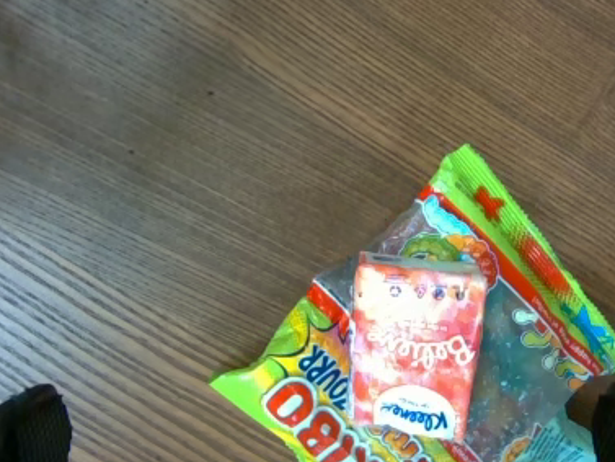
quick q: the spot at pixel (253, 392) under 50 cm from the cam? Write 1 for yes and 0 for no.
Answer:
1
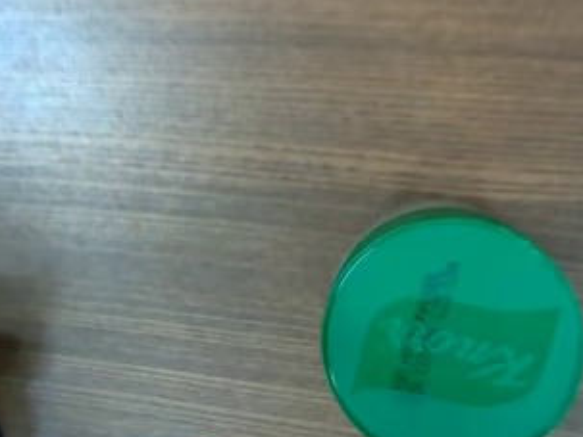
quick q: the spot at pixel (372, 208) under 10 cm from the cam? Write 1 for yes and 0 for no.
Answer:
0
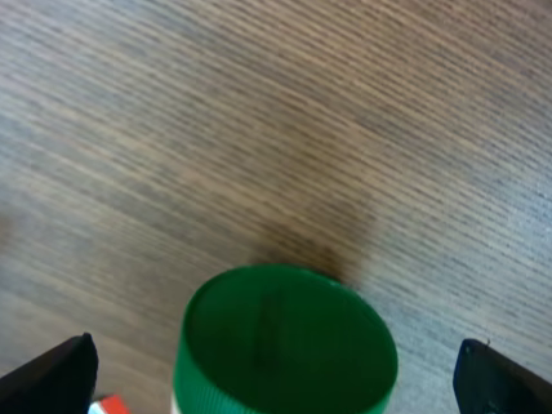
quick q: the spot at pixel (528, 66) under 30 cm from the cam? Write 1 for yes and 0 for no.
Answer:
1
